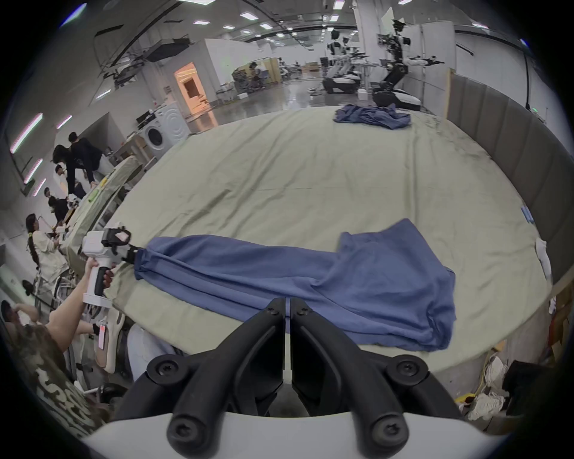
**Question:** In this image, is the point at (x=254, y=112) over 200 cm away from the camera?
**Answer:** yes

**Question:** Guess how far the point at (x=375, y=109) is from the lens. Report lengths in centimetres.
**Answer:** 57.7 cm

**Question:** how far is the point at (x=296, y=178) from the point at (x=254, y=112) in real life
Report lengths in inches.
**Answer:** 133.5 in

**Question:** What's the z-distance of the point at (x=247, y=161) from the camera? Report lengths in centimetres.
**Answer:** 51.5 cm

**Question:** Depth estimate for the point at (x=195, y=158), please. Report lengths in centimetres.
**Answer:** 67.6 cm

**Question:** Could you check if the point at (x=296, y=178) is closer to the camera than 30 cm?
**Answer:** no

